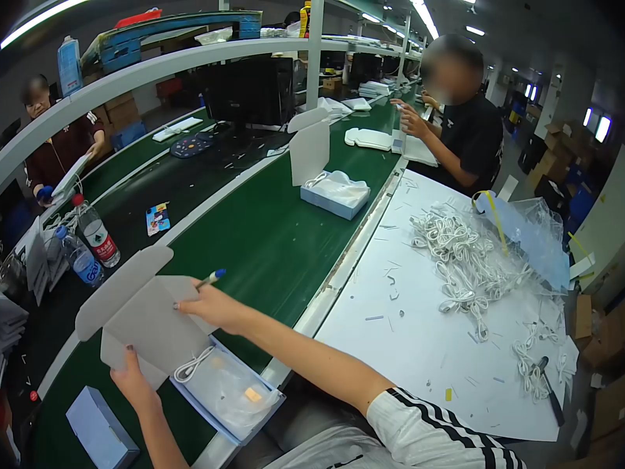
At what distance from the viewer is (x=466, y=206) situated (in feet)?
2.417

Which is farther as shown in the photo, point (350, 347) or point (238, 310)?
point (350, 347)

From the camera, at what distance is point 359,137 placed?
3.315ft

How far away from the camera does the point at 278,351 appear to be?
30.6cm

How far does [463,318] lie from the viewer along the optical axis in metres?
0.453

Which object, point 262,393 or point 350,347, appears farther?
point 350,347

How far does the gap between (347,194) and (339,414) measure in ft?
1.864

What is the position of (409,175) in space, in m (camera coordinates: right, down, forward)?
(0.363, -0.223, 0.834)

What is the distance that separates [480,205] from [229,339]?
0.825m

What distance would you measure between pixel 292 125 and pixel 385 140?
24.52 inches

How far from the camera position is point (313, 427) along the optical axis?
1.408ft

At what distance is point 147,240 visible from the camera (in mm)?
546

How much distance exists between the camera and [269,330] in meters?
0.308

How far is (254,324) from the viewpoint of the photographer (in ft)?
1.009

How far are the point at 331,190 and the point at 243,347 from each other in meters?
0.471

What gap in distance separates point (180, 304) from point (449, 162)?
3.139 feet

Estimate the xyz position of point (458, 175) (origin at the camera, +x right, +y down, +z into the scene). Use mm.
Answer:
(568, -236, 794)

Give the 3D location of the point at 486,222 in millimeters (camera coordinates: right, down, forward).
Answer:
(579, -45, 651)

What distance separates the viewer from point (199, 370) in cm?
33.1

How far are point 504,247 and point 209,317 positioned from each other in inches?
31.46
